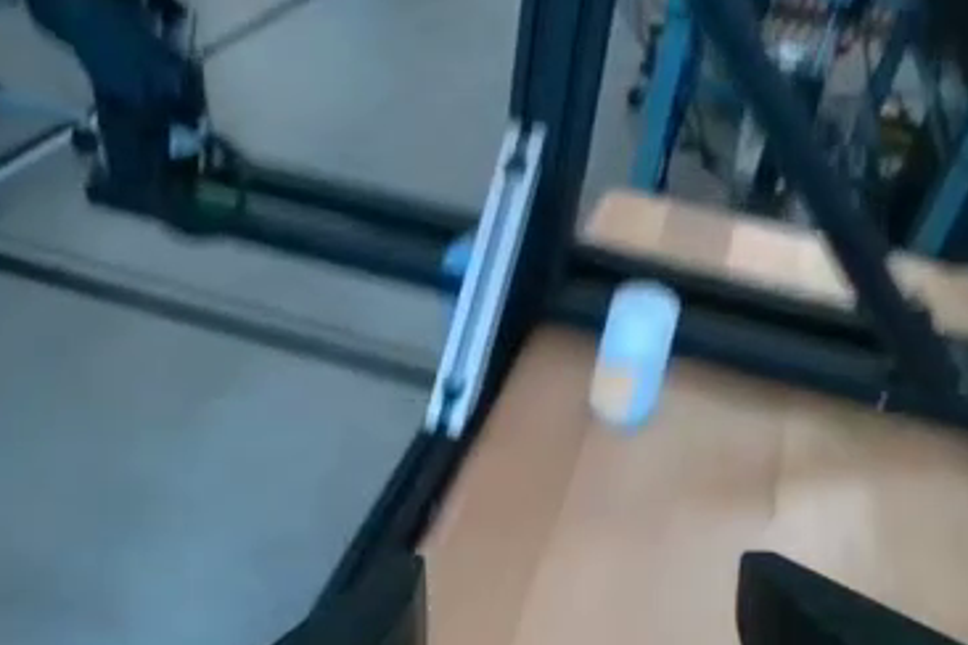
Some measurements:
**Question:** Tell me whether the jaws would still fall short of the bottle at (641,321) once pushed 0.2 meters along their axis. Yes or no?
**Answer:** yes

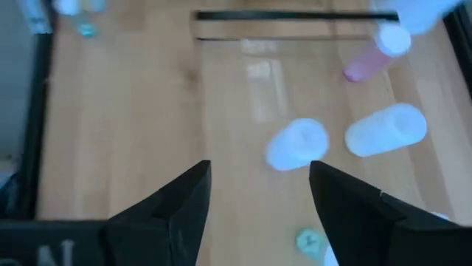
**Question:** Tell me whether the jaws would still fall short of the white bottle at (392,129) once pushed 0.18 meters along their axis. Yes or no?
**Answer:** no

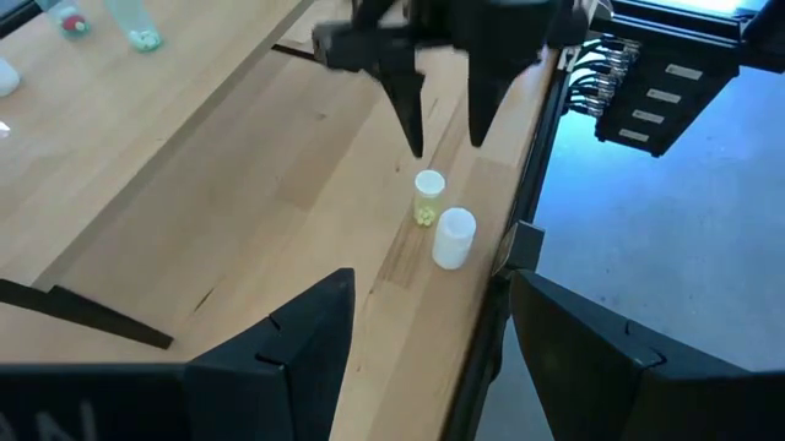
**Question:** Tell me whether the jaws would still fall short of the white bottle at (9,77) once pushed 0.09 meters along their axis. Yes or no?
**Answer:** yes

